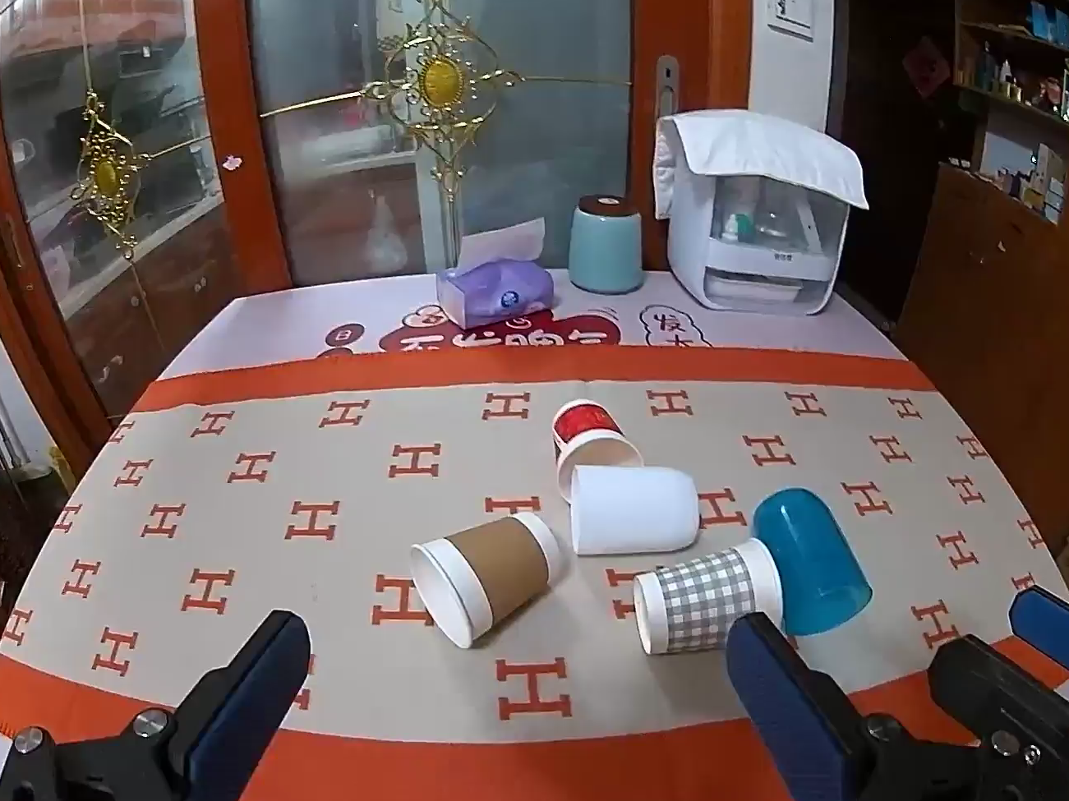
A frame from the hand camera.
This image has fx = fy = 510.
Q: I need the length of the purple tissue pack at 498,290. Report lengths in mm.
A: 152 mm
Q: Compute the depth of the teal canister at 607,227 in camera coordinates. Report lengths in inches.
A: 25.0 in
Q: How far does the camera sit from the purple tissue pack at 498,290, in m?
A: 0.621 m
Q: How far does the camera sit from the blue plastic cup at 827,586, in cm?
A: 27.8 cm
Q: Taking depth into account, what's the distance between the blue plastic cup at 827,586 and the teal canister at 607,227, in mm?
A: 553 mm
